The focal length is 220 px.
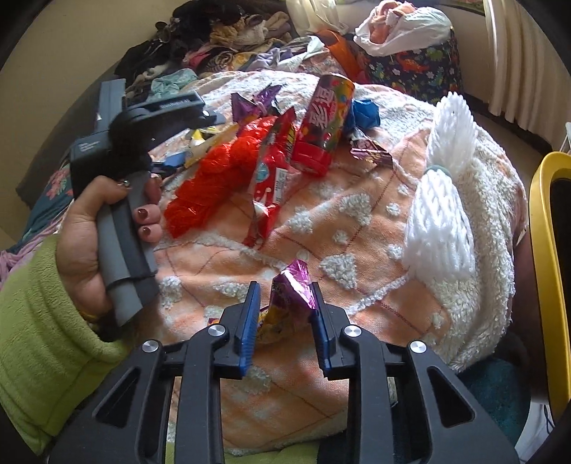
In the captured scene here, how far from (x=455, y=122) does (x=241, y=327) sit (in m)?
0.18

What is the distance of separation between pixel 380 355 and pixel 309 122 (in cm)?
16.0

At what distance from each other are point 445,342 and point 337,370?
92mm

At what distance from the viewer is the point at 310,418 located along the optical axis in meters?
0.10

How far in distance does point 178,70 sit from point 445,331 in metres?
1.75

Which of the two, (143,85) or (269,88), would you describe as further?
(143,85)

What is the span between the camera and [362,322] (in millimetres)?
111

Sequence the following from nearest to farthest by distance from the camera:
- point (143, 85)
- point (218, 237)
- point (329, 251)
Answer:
point (329, 251), point (218, 237), point (143, 85)

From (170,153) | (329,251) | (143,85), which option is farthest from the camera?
(143,85)

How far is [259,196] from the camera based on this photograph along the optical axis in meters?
0.15

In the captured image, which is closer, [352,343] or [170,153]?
[352,343]

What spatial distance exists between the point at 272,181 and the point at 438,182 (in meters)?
0.11

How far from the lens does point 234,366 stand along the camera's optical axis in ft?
0.21

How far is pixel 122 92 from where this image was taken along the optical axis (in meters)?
0.14

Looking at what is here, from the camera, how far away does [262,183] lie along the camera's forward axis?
15.0cm

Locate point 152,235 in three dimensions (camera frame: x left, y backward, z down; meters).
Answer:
(0.097, -0.141, 0.003)

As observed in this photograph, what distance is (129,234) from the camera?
129mm

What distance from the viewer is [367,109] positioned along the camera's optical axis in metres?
0.17

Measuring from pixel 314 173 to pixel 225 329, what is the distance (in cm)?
13.2

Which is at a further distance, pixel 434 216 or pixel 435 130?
pixel 435 130

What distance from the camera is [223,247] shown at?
0.17 m

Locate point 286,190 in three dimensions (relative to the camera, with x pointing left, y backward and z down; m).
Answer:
(-0.001, -0.173, -0.033)

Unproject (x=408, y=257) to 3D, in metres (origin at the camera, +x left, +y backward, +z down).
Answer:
(-0.061, -0.097, 0.013)
